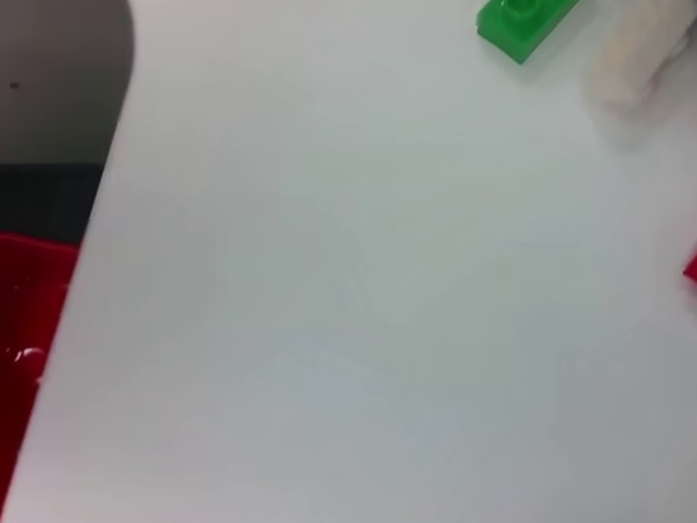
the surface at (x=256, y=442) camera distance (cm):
22.3
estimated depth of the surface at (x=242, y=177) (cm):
24.3
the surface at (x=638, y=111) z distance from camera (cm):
24.1
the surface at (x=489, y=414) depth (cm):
22.1
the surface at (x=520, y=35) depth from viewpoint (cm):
24.3
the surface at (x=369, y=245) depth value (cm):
23.5
